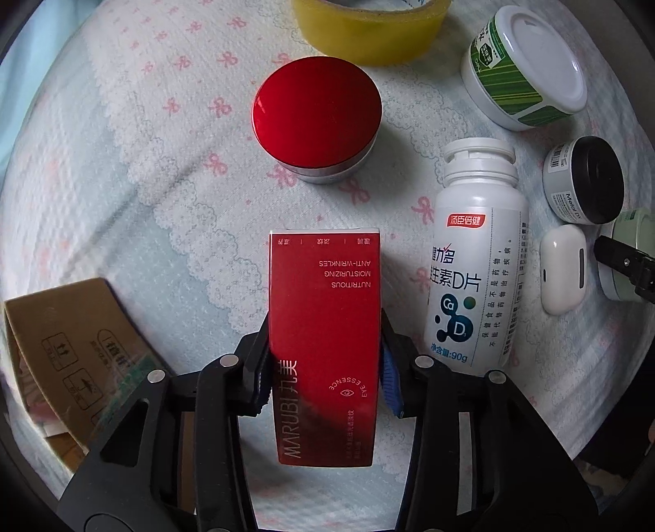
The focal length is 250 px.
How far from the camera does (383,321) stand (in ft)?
0.332

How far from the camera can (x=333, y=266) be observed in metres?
0.086

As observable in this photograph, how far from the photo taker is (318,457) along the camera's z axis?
0.075 meters

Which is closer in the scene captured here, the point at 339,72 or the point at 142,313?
the point at 339,72

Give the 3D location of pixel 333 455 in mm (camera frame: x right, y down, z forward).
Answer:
(3, 80, 75)

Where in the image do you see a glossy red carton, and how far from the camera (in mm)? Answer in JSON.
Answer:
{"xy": [326, 339], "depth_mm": 84}

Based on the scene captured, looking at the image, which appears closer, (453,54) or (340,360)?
(340,360)

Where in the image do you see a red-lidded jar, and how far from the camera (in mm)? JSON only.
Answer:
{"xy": [317, 123], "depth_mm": 86}

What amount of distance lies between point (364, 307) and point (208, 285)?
9.7 centimetres

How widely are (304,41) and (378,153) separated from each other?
89 mm

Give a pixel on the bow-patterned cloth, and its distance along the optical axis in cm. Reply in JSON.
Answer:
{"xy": [135, 135], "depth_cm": 12.6}

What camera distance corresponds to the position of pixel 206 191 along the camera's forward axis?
0.129 metres

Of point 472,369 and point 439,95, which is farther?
point 439,95

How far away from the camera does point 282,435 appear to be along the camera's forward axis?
0.077m

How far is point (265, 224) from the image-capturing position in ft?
0.425

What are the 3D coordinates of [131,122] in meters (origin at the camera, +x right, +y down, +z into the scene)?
(-0.144, -0.095, 0.125)

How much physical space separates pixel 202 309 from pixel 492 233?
15.6cm

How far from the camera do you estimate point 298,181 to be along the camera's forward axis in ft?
0.414

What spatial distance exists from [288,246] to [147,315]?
0.441 feet

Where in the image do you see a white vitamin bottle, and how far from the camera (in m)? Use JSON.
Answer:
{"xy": [475, 266], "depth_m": 0.088}

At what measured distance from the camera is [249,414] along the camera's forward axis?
6.6 centimetres
